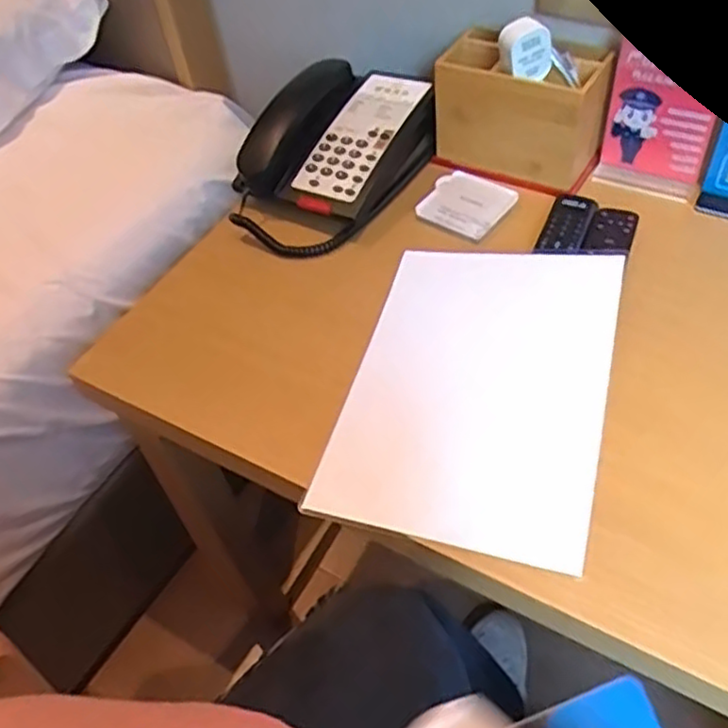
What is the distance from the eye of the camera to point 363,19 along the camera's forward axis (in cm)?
96.4

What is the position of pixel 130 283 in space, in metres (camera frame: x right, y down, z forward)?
(-0.269, -0.093, 0.804)

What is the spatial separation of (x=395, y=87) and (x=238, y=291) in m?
0.304

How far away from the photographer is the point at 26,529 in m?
0.782

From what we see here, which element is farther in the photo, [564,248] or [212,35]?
[212,35]

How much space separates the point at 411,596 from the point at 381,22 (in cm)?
77.2

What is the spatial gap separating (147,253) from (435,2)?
0.514 m

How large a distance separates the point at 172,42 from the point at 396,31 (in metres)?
0.359

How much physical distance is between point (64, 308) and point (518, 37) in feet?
1.754

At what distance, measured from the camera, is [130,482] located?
0.921m

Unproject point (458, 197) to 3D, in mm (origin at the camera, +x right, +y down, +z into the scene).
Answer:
(102, -179, 749)

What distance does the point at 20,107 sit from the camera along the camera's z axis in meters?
0.978

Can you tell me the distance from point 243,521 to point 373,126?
67.9cm

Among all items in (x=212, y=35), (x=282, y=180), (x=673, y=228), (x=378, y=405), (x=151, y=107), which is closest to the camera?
(x=378, y=405)

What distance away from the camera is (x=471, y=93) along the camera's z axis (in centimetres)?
73.5

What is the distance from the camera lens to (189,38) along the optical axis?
42.84 inches

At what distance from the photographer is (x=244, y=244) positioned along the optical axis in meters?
0.741

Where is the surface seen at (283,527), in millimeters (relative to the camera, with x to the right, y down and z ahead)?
(-135, 274, 1169)

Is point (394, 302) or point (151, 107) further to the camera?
point (151, 107)

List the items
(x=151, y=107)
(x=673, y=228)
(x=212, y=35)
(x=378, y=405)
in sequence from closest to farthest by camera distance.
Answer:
(x=378, y=405)
(x=673, y=228)
(x=151, y=107)
(x=212, y=35)

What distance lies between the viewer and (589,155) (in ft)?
2.463

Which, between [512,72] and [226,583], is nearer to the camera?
[512,72]

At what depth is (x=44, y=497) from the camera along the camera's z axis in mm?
790
